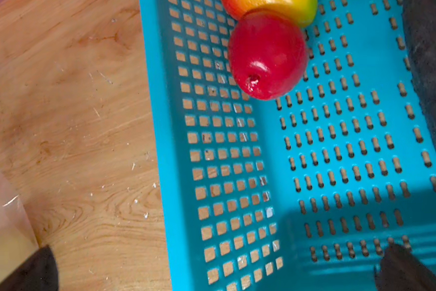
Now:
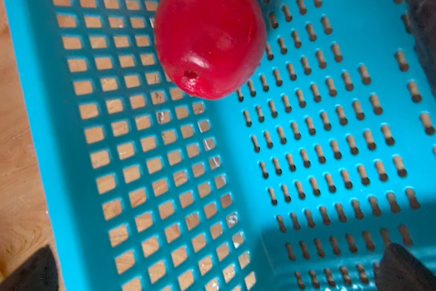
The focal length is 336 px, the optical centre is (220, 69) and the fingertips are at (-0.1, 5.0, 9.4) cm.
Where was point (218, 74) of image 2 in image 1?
[275, 77]
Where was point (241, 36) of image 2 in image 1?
[292, 56]
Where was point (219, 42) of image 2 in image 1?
[277, 57]
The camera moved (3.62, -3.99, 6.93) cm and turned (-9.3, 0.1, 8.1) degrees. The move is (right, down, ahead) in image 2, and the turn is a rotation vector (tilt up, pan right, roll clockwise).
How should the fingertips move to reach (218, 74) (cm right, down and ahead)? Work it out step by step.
Same point in image 1: (275, 77)
Lens distortion: small
With the camera's turn undone = (275, 77) rotated by (9.3, -0.1, -8.1) degrees = (272, 14)
Disparity in y = 14 - 74 = -60 px
Pixels from centre = 14 - 69 = -55 px
Depth = (focal length × move down - pixels from centre × move ahead) / disparity = (336 × (-3.99) - (-55) × 6.93) / (-60) = (-1340.64 - (-381.15)) / (-60) = -959.49 / (-60) = 16.0 cm
Right of the camera = (x - centre x) × depth / focal length = (218 - 220) × 16.0 / 336 = -0.1 cm
Down from the camera = (y - centre y) × depth / focal length = (74 - 69) × 16.0 / 336 = 0.2 cm
Offset = (right, down, depth) - fingertips = (-0.1, 0.2, 16.0) - (-0.1, 5.0, 9.4) = (0.0, -4.8, 6.6) cm
Would closing now pinch that exact spot? no
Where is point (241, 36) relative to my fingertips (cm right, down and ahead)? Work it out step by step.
Same point in image 1: (292, 56)
Lens distortion: small
With the camera's turn undone = (292, 56) rotated by (9.3, -0.1, -8.1) degrees = (286, -10)
Disparity in y = -10 - 36 = -46 px
Pixels from centre = -10 - 69 = -79 px
Depth = (focal length × move down - pixels from centre × move ahead) / disparity = (336 × (-3.99) - (-79) × 6.93) / (-46) = (-1340.64 - (-547.47)) / (-46) = -793.17 / (-46) = 17.2 cm
Right of the camera = (x - centre x) × depth / focal length = (241 - 220) × 17.2 / 336 = 1.1 cm
Down from the camera = (y - centre y) × depth / focal length = (36 - 69) × 17.2 / 336 = -1.7 cm
Offset = (right, down, depth) - fingertips = (1.1, -1.7, 17.2) - (-0.1, 5.0, 9.4) = (1.2, -6.7, 7.8) cm
Would closing now pinch that exact spot? no
